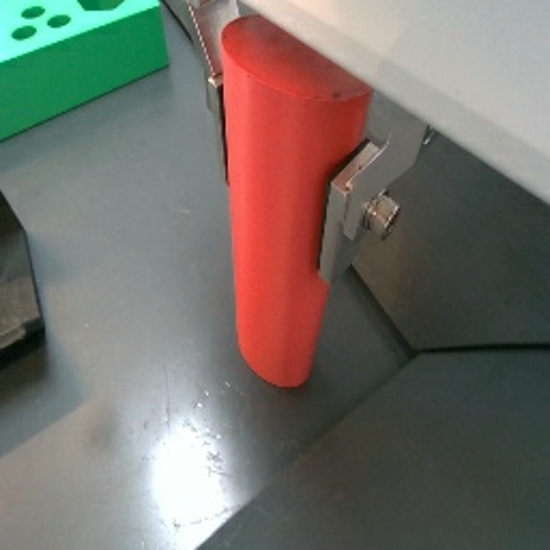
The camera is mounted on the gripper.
(1) Tell me how far into the scene pixel (465, 95) sits, measured from the camera.
A: 26.4 cm
B: 6.5 cm
C: 13.1 cm
Solution: B
(2) From this vantage point, how far off is pixel (129, 435)?
A: 5.5 cm
B: 10.5 cm
C: 38.1 cm
D: 20.0 cm
Solution: D
(3) From this vantage point, how far off is pixel (432, 164)?
A: 45.3 cm
B: 21.9 cm
Solution: B
(4) Ranking pixel (198, 467) and pixel (402, 445) by distance from the camera, which comes out farther?
A: pixel (198, 467)
B: pixel (402, 445)
Solution: A
